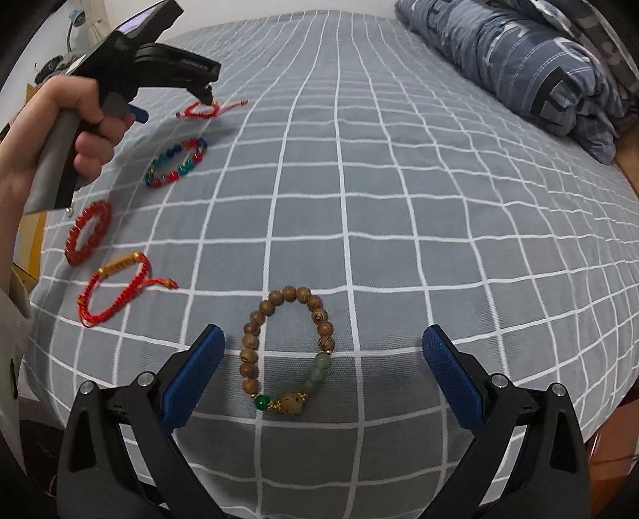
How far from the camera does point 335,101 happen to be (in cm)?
25.7

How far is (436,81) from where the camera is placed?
0.35 m

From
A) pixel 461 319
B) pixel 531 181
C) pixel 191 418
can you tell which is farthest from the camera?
pixel 531 181

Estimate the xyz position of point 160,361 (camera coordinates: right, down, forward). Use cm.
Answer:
(-9.7, 5.9, 11.1)

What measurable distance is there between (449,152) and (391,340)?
0.632 feet

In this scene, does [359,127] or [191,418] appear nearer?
[191,418]

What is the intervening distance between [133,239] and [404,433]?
23.0 centimetres

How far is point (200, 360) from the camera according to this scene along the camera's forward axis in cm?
8.5

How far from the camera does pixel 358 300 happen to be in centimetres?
13.6

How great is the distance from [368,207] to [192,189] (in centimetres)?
14.4

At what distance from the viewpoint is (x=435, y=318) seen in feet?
0.43

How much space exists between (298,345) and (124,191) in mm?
232

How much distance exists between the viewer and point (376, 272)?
146 mm

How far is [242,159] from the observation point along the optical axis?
19.6 centimetres

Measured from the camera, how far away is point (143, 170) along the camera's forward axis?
0.641ft

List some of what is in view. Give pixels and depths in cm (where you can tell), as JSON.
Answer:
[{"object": "wooden bead bracelet", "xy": [288, 351]}, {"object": "checked bedsheet", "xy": [399, 200], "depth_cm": 17.5}]

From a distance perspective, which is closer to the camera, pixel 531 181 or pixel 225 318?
pixel 225 318

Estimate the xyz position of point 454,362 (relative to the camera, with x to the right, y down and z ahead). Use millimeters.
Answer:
(50, 39, 80)
